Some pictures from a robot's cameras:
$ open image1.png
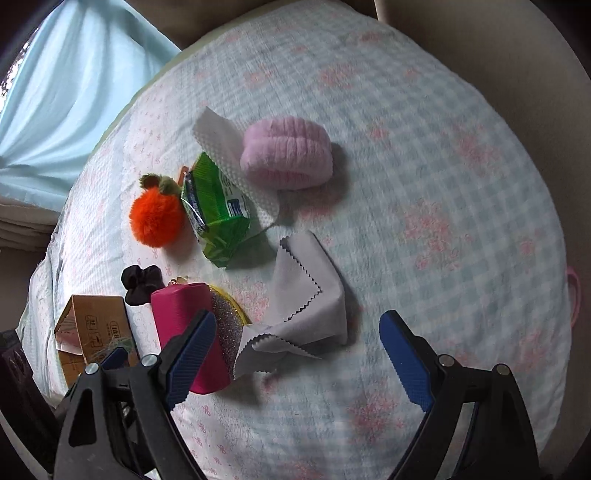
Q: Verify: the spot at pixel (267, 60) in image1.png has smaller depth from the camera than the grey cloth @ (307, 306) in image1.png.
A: nope
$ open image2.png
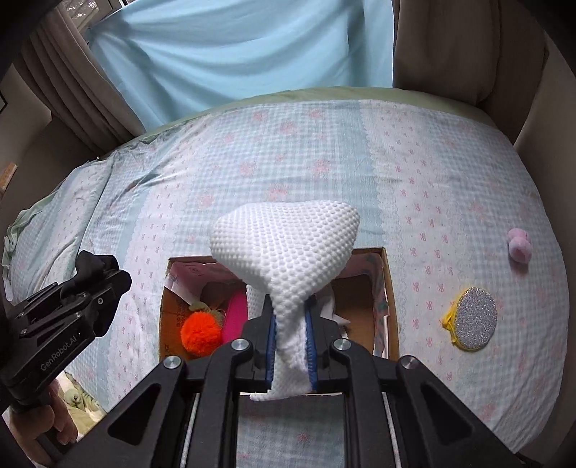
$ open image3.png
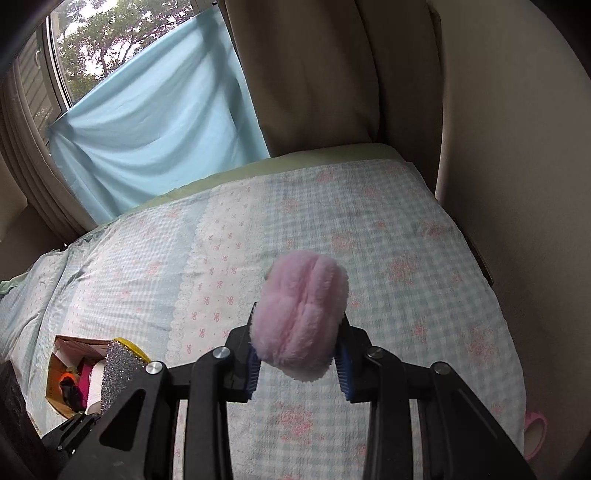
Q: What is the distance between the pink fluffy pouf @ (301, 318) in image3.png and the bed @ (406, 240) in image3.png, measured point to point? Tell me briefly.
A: My estimate is 12.6 in.
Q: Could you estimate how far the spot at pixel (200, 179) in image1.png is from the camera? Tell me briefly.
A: It's 7.5 in away.
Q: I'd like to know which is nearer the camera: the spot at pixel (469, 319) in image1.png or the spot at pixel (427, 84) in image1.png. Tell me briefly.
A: Should be the spot at pixel (469, 319) in image1.png.
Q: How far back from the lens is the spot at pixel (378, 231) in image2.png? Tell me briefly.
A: 14.4 in or so.
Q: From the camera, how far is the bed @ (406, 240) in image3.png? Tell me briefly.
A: Roughly 13.7 in.
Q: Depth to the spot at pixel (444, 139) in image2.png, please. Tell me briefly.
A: About 16.2 in from the camera.
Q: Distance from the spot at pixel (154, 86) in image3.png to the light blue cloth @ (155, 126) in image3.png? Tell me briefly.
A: Looks like 7.5 in.
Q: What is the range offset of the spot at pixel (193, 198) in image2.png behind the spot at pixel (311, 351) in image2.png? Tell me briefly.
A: Approximately 16.1 in.
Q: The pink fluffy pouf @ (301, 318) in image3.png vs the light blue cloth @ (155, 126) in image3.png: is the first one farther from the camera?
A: nope
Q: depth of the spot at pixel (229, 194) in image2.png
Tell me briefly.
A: I'd estimate 18.3 in.
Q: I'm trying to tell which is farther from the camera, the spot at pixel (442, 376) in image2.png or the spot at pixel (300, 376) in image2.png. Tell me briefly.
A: Looks like the spot at pixel (442, 376) in image2.png.
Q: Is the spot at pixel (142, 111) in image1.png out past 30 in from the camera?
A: nope
